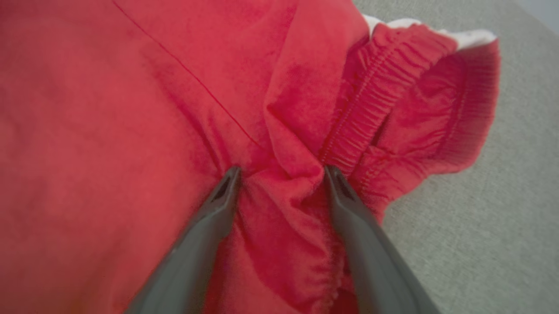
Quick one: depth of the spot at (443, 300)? 3.3 inches.
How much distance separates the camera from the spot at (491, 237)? 3.5 inches.
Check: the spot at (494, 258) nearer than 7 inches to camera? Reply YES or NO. YES.
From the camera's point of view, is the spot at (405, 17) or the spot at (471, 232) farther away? The spot at (405, 17).
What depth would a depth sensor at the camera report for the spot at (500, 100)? 4.0 inches.
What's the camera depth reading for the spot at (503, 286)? 3.4 inches.
